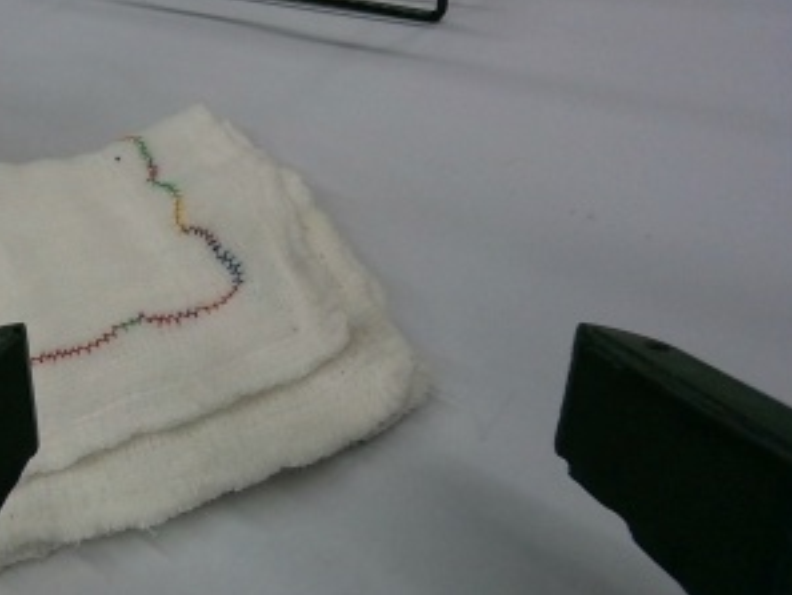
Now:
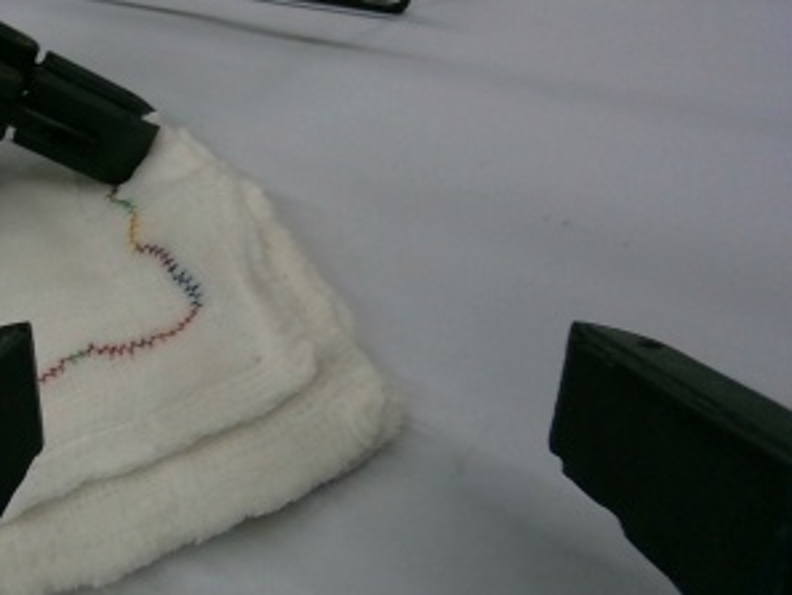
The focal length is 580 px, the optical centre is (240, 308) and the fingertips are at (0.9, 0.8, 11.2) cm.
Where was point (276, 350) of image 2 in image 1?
[312, 321]
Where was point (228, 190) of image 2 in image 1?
[268, 177]
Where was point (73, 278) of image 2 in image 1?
[123, 255]
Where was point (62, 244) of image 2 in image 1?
[112, 224]
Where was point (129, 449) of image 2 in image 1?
[175, 407]
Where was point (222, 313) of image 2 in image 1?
[262, 288]
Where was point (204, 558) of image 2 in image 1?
[240, 508]
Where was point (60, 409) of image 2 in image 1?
[111, 370]
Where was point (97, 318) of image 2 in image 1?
[146, 291]
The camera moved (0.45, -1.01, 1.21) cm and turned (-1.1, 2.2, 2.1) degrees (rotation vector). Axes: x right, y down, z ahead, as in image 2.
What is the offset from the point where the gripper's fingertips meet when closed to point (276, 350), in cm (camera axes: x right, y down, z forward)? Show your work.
Same point in image 1: (312, 321)
Lens distortion: small
With the camera's turn undone = (312, 321) rotated by (1.1, -2.2, -2.1) degrees = (290, 308)
Parallax in y = 308 - 350 = -42 px
Pixels from centre = 308 - 308 = 0 px
Depth = (focal length · move down - pixels from centre · move ahead) / parallax = (580 · (-1.01) - 0 · 1.21) / (-42) = (-585.8 - 0) / (-42) = -585.8 / (-42) = 13.9 cm
Right of the camera = (x - centre x) · depth / focal length = (276 - 240) · 13.9 / 580 = 0.9 cm
Down from the camera = (y - centre y) · depth / focal length = (350 - 308) · 13.9 / 580 = 1.0 cm
Offset = (right, down, depth) - fingertips = (0.9, 1.0, 13.9) - (0.9, 0.8, 11.2) = (0.0, 0.2, 2.7) cm
Between the fingers? no
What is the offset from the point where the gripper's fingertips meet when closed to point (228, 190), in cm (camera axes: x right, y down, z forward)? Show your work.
Same point in image 1: (268, 177)
Lens distortion: small
With the camera's turn undone = (268, 177) rotated by (1.1, -2.2, -2.1) degrees = (241, 165)
Parallax in y = 165 - 190 = -25 px
Pixels from centre = 165 - 308 = -143 px
Depth = (focal length · move down - pixels from centre · move ahead) / parallax = (580 · (-1.01) - (-143) · 1.21) / (-25) = (-585.8 - (-173.03)) / (-25) = -412.77 / (-25) = 16.5 cm
Right of the camera = (x - centre x) · depth / focal length = (228 - 240) · 16.5 / 580 = -0.3 cm
Down from the camera = (y - centre y) · depth / focal length = (190 - 308) · 16.5 / 580 = -3.4 cm
Offset = (right, down, depth) - fingertips = (-0.3, -3.4, 16.5) - (0.9, 0.8, 11.2) = (-1.2, -4.2, 5.3) cm
Between the fingers? no
